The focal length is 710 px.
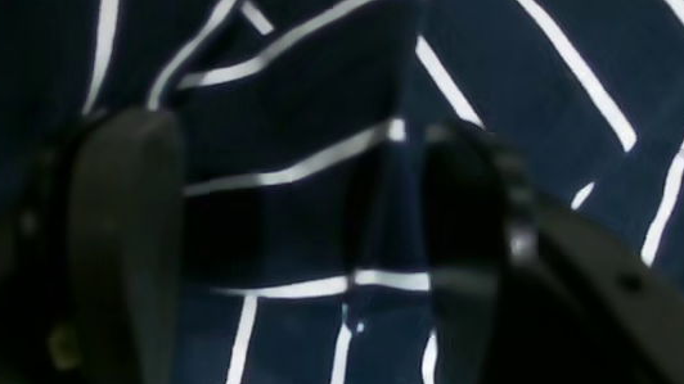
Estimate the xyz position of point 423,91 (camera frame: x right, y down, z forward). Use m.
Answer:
(0.019, -0.024, 0.174)

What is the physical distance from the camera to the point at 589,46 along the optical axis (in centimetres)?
17.9

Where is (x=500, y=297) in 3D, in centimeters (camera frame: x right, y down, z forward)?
(1.9, 1.3, 8.7)

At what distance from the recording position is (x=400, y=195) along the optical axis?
17.4 centimetres

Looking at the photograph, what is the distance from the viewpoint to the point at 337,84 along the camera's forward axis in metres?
0.17

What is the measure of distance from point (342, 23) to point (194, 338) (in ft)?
0.29

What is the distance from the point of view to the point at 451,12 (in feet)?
0.56

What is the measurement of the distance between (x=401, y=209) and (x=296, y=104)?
0.04 metres

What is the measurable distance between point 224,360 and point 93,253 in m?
0.11

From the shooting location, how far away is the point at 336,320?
187 millimetres

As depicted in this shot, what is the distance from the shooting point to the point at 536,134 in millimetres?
183

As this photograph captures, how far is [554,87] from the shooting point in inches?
7.11

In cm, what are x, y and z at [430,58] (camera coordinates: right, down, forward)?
(2.1, -3.2, 17.3)

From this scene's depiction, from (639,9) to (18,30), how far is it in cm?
14.8

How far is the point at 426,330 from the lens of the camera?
0.625 ft

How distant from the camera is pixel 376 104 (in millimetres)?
169
